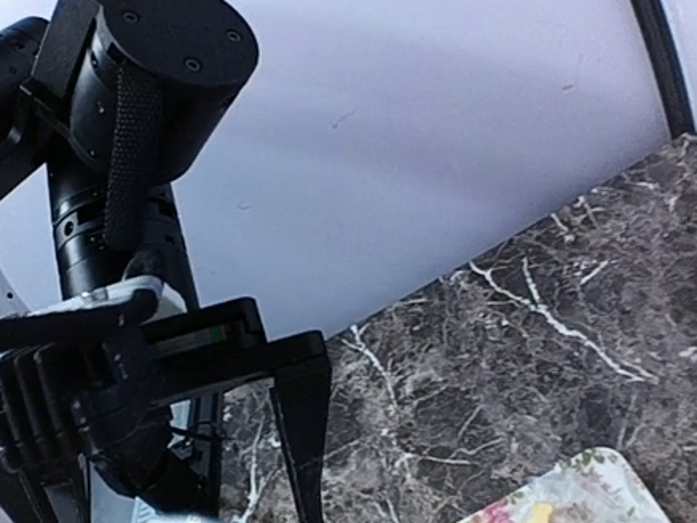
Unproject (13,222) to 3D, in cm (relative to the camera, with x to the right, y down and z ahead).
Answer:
(-41.5, -5.5, 59.2)

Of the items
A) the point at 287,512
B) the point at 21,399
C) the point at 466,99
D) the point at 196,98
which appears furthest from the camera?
the point at 466,99

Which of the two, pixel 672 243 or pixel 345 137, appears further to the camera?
pixel 345 137

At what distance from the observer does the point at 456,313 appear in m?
0.59

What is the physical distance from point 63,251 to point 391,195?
0.49 metres

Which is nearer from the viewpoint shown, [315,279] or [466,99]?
[466,99]

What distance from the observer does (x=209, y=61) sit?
0.541ft

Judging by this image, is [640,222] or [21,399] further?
[640,222]

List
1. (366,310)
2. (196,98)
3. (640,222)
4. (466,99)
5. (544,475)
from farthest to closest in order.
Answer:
1. (366,310)
2. (466,99)
3. (640,222)
4. (544,475)
5. (196,98)

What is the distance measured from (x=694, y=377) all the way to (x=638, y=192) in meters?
0.28

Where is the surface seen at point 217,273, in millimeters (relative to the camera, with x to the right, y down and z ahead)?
(-161, 14, 660)

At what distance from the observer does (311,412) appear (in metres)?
0.18

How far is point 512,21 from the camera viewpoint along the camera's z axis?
1.909 feet

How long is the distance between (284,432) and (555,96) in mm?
591

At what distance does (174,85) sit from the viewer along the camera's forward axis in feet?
0.51

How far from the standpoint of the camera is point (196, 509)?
51.3 centimetres

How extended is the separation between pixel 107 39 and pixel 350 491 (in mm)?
425

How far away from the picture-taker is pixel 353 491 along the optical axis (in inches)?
18.08

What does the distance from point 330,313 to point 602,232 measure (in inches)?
13.84

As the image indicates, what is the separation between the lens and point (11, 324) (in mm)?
93

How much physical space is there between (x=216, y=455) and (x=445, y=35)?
0.55 metres

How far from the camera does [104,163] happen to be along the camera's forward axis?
185mm

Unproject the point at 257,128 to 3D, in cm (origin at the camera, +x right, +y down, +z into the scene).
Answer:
(-9.9, -14.9, 59.2)
